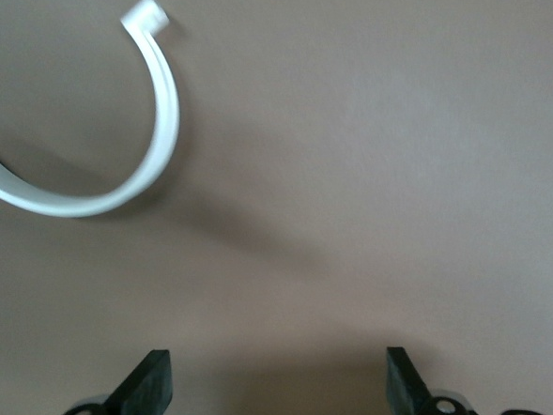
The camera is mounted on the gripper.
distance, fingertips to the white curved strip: 0.23 m
